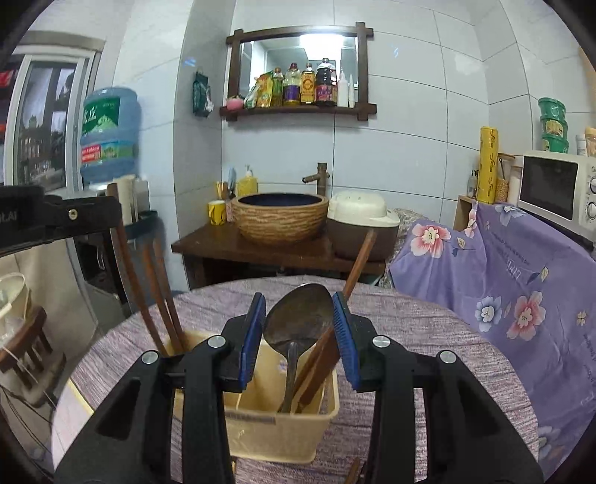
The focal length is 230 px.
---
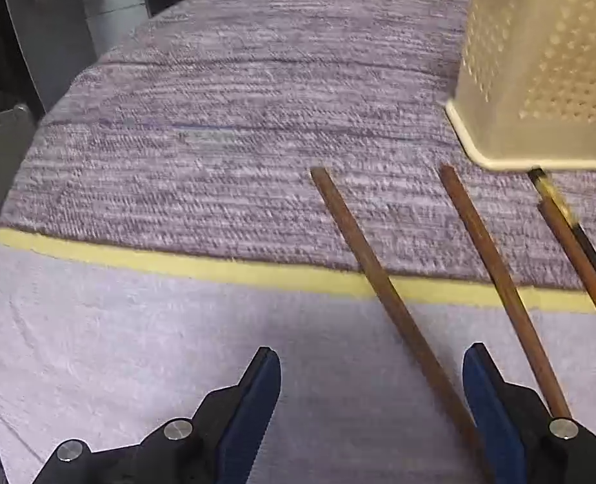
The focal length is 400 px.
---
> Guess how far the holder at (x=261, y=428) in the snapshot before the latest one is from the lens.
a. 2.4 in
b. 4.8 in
b.
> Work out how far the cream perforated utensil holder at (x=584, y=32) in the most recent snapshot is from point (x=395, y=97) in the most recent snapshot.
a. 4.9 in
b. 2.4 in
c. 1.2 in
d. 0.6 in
a.
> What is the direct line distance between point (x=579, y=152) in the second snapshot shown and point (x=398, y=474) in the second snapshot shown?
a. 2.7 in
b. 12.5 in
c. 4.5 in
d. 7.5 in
d.
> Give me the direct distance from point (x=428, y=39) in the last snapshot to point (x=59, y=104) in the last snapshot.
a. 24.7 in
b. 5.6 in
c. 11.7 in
c.
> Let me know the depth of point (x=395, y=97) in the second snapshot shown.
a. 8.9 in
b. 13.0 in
a.
